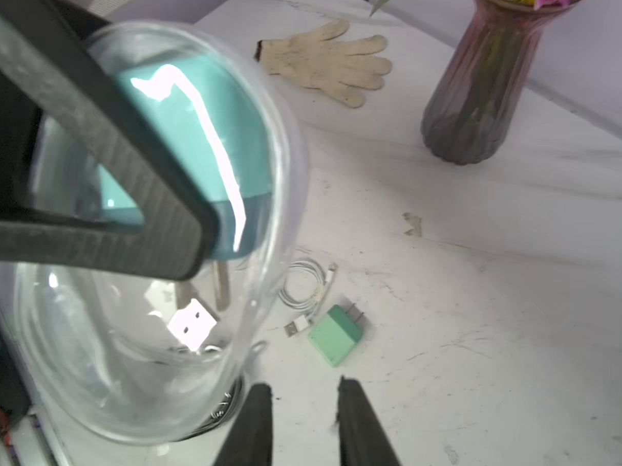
Input: Is the gripper to the left of the dark ribbed vase at column 469, row 111 in the image? Answer yes or no.
Output: yes
Input: Report the distance the dark ribbed vase at column 469, row 111 lies ahead of the fingertips along the gripper's heading.
Output: around 0.338 meters
